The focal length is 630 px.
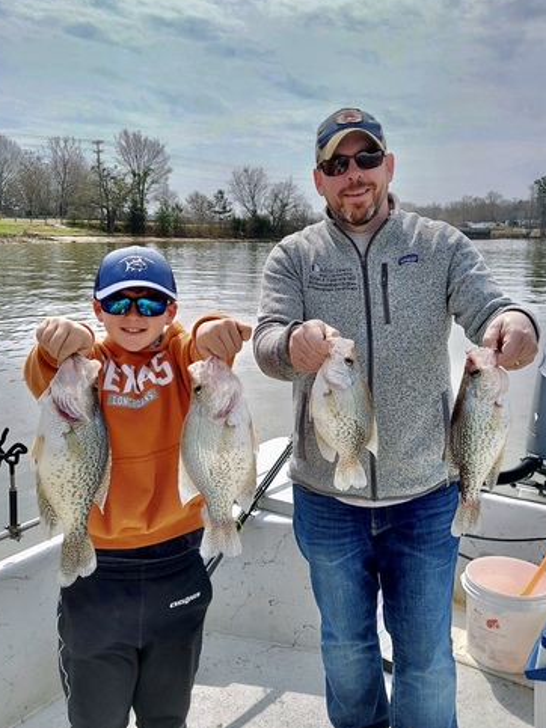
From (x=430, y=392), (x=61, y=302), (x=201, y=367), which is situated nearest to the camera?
(x=201, y=367)

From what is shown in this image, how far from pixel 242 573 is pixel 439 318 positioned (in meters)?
1.99

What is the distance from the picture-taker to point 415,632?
86.0 inches

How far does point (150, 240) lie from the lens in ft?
165

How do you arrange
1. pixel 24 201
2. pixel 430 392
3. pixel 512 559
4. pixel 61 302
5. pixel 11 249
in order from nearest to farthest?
pixel 430 392 < pixel 512 559 < pixel 61 302 < pixel 11 249 < pixel 24 201

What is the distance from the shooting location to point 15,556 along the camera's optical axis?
9.24ft

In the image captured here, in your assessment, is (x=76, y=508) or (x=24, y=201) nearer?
(x=76, y=508)

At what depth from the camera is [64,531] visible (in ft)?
6.08

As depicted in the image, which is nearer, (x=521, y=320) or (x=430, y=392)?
(x=521, y=320)

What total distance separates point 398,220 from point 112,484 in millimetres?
1314

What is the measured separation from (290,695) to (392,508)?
1524 millimetres

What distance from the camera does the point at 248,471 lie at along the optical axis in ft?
6.03

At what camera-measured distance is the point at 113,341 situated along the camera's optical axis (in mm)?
2171

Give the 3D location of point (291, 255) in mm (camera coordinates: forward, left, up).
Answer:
(2219, -67, 383)

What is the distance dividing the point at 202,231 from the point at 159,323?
2304 inches

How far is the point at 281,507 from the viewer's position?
11.4 ft

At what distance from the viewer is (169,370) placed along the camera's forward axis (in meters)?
2.14

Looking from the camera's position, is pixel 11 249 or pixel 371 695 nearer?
pixel 371 695

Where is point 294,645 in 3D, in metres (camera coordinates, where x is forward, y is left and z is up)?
(3.48, -0.12, -1.52)

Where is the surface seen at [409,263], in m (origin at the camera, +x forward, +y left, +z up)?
(2.12, -0.46, 0.34)

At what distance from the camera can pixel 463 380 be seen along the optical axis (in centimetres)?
184

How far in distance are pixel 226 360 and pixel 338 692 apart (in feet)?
4.48

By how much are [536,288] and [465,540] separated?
105 ft
